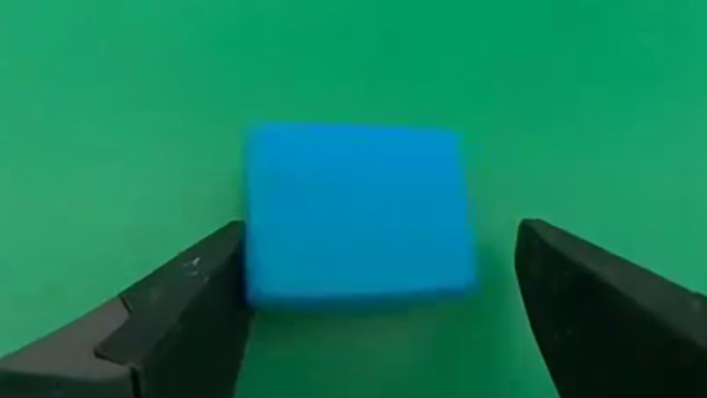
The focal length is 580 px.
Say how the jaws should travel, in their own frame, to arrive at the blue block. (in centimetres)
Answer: left by 0.5, up by 1.1 and back by 0.7
